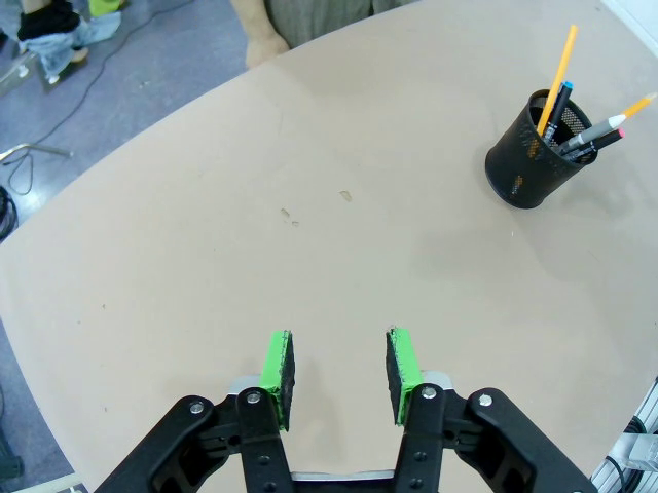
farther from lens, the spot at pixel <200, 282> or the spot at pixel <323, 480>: spot at pixel <200, 282>
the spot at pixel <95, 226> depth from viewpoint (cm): 32
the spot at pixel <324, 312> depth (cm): 31
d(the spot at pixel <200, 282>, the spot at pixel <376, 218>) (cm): 17
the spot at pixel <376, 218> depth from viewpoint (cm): 34
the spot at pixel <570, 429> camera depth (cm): 29
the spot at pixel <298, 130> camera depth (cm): 36
